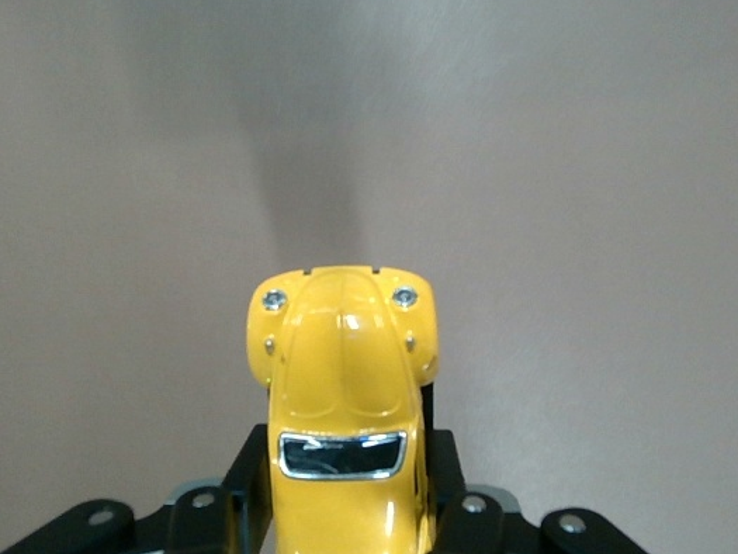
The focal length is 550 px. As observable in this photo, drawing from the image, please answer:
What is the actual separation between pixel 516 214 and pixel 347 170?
9.4 centimetres

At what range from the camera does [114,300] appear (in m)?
0.316

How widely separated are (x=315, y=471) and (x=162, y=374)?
22.3cm

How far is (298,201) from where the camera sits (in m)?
0.298

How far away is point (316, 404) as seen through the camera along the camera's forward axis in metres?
0.128

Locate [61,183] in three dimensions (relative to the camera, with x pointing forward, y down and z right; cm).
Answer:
(30.6, -5.2, -17.1)

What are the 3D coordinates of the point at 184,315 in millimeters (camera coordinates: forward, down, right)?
(315, 22, -105)

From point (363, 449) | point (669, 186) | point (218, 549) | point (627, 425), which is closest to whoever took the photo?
point (218, 549)

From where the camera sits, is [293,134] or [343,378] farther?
[293,134]

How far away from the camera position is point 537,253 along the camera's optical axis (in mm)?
294

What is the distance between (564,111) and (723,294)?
13.4 cm

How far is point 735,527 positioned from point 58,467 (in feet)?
1.345

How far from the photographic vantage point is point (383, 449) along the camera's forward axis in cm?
12.7

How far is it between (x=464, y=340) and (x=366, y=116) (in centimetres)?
13.4

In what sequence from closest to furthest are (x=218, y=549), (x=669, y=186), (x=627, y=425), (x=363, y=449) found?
(x=218, y=549) < (x=363, y=449) < (x=669, y=186) < (x=627, y=425)

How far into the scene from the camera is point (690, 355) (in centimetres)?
29.9

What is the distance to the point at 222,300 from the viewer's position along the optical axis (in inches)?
12.26

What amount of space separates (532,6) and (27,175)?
287mm

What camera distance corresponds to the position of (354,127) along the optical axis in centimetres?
28.9

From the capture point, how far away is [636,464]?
12.30 inches

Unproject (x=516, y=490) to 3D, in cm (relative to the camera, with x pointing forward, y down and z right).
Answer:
(32.0, 12.6, 8.8)

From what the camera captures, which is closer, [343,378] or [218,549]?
[218,549]

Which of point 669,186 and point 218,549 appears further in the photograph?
point 669,186
